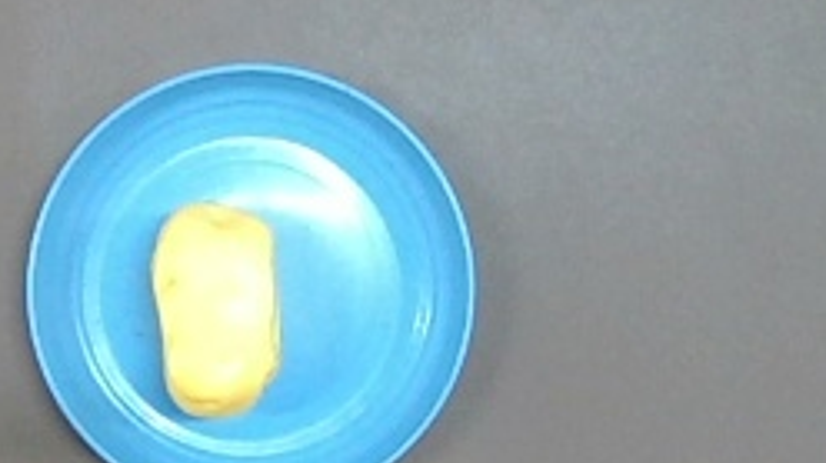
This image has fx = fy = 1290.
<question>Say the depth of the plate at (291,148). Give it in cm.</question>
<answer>approximately 57.7 centimeters</answer>
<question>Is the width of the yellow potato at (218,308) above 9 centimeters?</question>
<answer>nope</answer>
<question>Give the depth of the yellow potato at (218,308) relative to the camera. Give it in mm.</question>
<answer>approximately 541 millimeters</answer>
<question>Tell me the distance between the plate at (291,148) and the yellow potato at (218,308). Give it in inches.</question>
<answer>approximately 3.5 inches</answer>
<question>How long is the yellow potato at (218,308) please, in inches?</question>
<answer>approximately 3.6 inches</answer>
